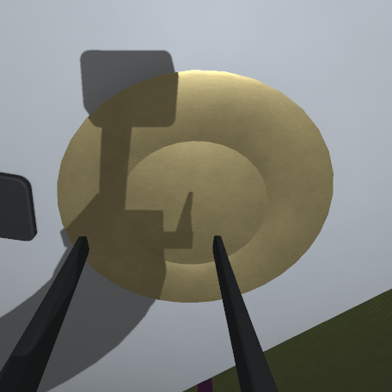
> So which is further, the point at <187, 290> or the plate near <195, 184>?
the point at <187, 290>
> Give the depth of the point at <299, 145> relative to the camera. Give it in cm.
18.9 cm
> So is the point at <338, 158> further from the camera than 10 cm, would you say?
yes
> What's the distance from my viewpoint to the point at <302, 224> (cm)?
23.1 cm
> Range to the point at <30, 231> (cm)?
21.6 cm
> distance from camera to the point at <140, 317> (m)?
0.309 m
